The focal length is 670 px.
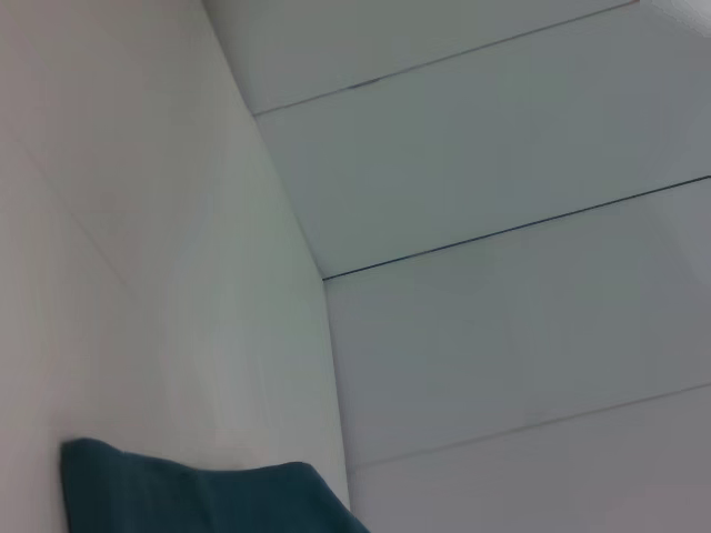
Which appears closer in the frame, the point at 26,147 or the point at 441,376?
the point at 26,147

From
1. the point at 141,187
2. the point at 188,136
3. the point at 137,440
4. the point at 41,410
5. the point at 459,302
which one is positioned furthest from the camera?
the point at 459,302

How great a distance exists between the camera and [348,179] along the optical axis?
109.0cm

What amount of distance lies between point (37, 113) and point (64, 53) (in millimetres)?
75

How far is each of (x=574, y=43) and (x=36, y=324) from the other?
2.902 feet

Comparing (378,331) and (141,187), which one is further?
(378,331)

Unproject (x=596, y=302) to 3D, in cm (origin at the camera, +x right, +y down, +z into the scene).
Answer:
(40.2, 5.2, 110.5)

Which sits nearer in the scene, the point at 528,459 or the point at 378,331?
the point at 528,459

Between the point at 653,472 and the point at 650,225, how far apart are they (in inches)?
17.46

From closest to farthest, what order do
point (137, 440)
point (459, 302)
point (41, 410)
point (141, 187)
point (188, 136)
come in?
1. point (41, 410)
2. point (137, 440)
3. point (141, 187)
4. point (188, 136)
5. point (459, 302)

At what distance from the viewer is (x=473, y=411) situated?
1036 millimetres

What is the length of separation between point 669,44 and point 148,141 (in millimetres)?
823

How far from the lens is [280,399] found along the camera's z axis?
2.375 feet

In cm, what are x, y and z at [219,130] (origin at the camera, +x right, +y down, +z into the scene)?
(-14.3, -15.7, 75.7)

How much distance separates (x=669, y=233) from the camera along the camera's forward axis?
3.794 feet

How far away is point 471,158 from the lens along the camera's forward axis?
1.099m

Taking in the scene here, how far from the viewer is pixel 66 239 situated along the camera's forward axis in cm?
36.1

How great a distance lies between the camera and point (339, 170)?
42.26 inches

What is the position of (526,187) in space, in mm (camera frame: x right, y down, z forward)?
(304, -143, 1160)

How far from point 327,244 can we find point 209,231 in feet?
1.895

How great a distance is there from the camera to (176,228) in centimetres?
53.8

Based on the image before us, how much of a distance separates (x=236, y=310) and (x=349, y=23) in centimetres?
45.7

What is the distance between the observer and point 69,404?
12.73 inches
